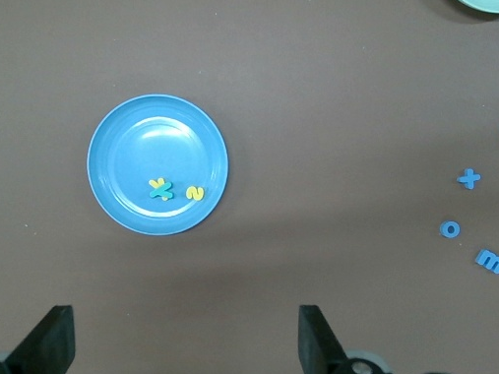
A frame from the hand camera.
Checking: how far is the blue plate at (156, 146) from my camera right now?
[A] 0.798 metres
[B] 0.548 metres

B

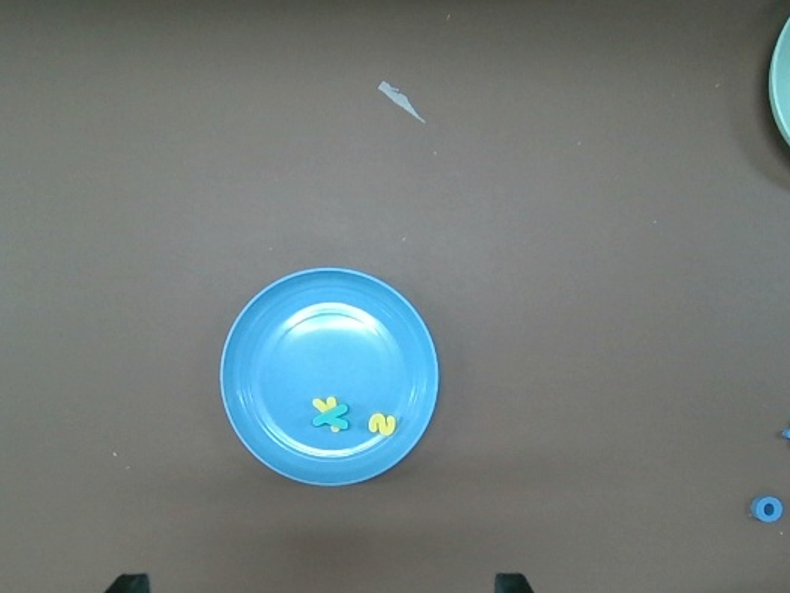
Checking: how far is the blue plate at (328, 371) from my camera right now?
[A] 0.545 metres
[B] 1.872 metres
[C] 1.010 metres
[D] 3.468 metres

A

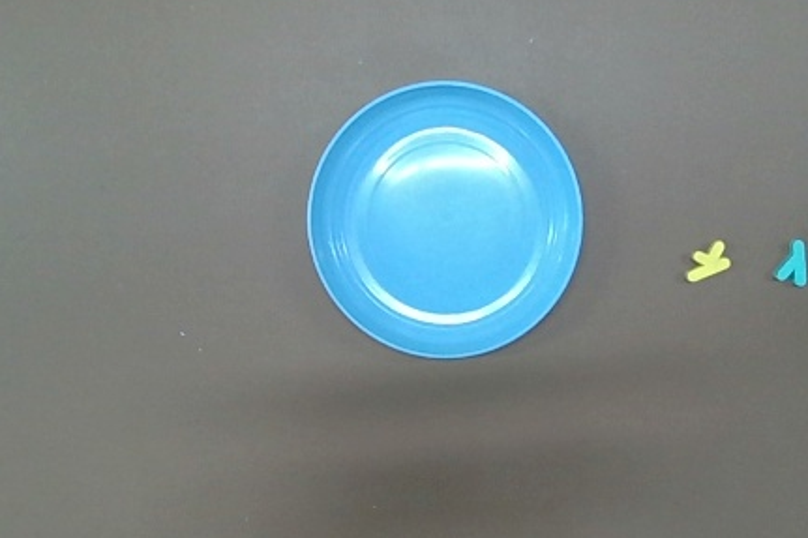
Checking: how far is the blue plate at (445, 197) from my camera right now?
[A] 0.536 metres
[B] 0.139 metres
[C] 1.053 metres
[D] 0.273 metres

A

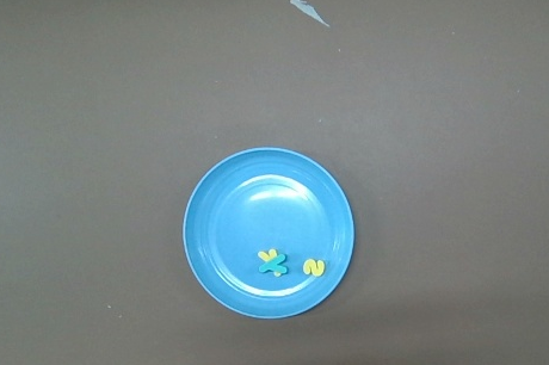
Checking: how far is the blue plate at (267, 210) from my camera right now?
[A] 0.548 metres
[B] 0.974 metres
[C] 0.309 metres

A

